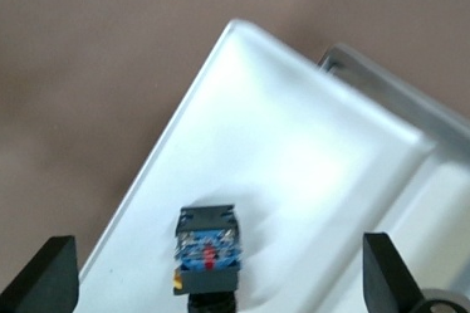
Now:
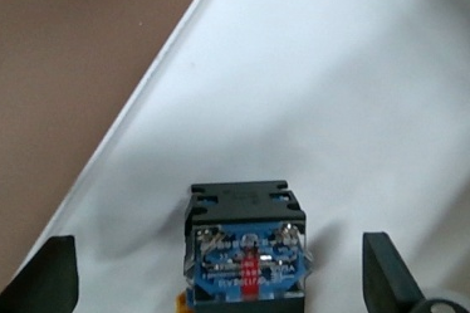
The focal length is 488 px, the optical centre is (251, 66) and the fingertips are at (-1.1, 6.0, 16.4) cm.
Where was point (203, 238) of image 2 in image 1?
[183, 239]
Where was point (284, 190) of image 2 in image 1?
[230, 211]
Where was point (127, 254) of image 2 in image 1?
[149, 246]
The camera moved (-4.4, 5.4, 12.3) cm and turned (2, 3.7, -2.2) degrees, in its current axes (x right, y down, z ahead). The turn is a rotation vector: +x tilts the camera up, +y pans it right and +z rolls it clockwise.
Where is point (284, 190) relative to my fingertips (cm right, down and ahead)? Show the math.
In image 1: (230, 211)
Lens distortion: small
Corrected for the turn = (230, 211) rotated by (-2, -3.7, 2.2) degrees = (192, 229)
Parallax in x = 192 - 284 = -92 px
Pixels from centre = 192 - 251 = -59 px
Depth = (focal length * move right - pixels from centre * move ahead) / parallax = (488 * (-4.4) - (-59) * 12.3) / (-92) = (-2147.2 - (-725.7)) / (-92) = -1421.5 / (-92) = 15.5 cm
Right of the camera = (x - centre x) * depth / focal length = (284 - 251) * 15.5 / 488 = 1.0 cm
Down from the camera = (y - centre y) * depth / focal length = (190 - 66) * 15.5 / 488 = 3.9 cm
From the fingertips = (right, down, depth) - fingertips = (1.0, 3.9, 15.5) - (-1.1, 6.0, 16.4) = (2.1, -2.1, -0.9) cm
Between the fingers? no
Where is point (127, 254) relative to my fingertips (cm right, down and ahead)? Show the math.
In image 1: (149, 246)
Lens distortion: small, but there's too little parallax to triangulate reliably
Estimated depth ≈ 17.2 cm
Right of the camera = (x - centre x) * depth / focal length = (127 - 251) * 17.2 / 488 = -4.4 cm
Down from the camera = (y - centre y) * depth / focal length = (254 - 66) * 17.2 / 488 = 6.6 cm
From the fingertips = (right, down, depth) - fingertips = (-4.4, 6.6, 17.2) - (-1.1, 6.0, 16.4) = (-3.3, 0.6, 0.8) cm
Between the fingers? maybe
